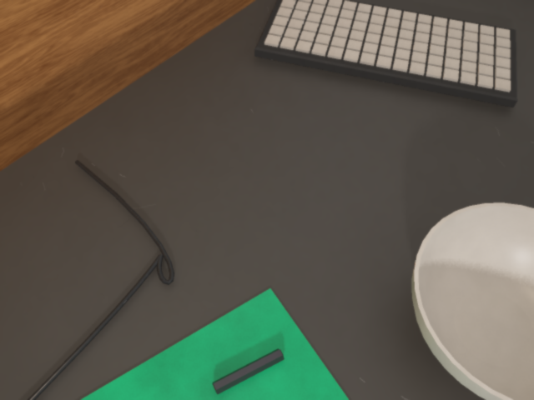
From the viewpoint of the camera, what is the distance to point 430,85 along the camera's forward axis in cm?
56.7

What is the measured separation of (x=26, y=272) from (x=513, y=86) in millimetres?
536

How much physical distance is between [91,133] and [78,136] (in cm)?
1.3

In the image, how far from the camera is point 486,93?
55.7 cm

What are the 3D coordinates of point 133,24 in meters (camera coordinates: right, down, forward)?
(-0.205, -0.270, 0.774)

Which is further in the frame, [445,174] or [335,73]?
[335,73]

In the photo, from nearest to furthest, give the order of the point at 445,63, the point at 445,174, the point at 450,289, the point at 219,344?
the point at 219,344, the point at 450,289, the point at 445,174, the point at 445,63

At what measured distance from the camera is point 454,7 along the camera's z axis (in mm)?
670

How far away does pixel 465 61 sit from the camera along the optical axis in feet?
1.92

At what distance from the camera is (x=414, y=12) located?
63.9 centimetres

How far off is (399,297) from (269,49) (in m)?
0.33

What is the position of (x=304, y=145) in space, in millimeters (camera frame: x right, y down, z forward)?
(40, -57, 525)

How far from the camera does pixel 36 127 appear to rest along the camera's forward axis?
0.74 metres

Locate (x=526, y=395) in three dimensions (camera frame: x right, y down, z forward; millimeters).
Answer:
(189, 143, 367)

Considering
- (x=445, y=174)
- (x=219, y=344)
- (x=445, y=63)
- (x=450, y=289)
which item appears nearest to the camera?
(x=219, y=344)

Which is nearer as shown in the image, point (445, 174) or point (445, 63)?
point (445, 174)

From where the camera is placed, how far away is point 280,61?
23.49 inches

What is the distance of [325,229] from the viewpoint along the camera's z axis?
1.529ft

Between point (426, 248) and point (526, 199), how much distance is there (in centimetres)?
16.3

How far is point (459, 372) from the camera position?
0.33 m

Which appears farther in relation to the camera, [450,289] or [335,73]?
[335,73]

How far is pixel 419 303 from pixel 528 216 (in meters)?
0.13

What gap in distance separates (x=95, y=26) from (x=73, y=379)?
521 mm
